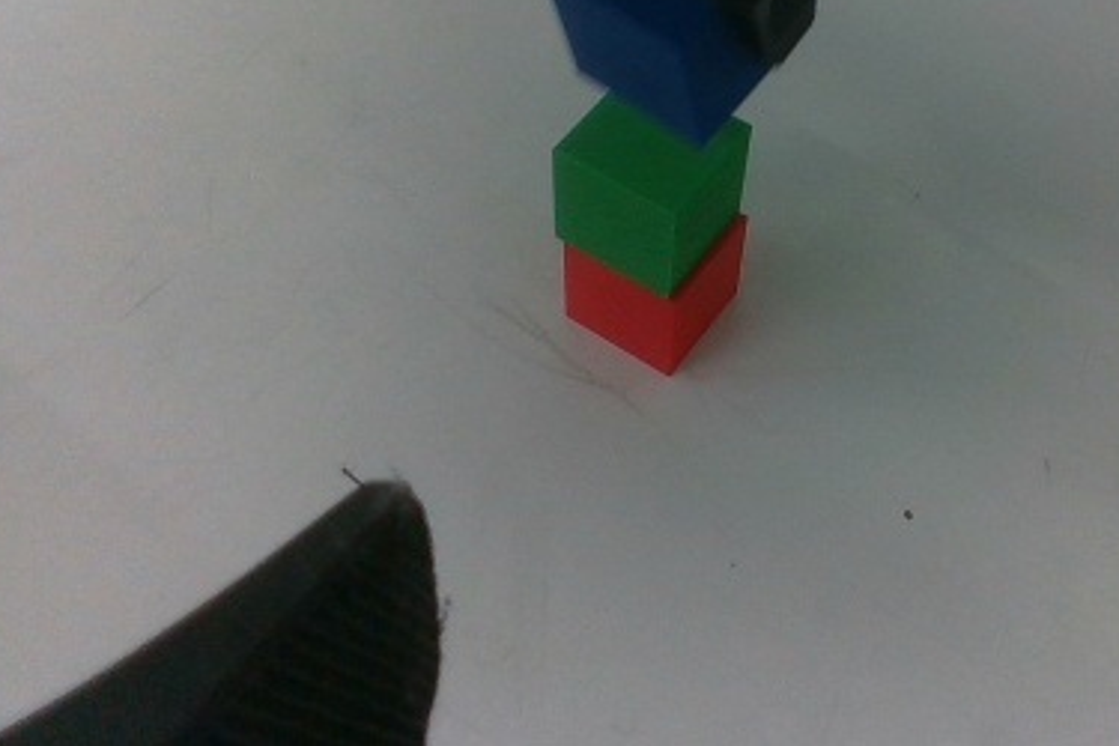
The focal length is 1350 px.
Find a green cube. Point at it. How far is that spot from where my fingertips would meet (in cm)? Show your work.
Where the fingertips would meet: pixel (833, 585), depth ~ 11.9 cm
Green cube: pixel (646, 186), depth ~ 44.5 cm
Ahead = object depth - fingertip depth = 44.5 - 11.9 = 32.6 cm
Right of the fingertips ~ -4.2 cm
Down from the fingertips ~ -4.4 cm
Total distance = sqrt(ahead**2 + right**2 + down**2) = sqrt(32.6**2 + (-4.2)**2 + (-4.4)**2) = 33.2 cm
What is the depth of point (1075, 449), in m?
0.522
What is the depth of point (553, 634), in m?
0.451
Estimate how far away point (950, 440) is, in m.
0.517
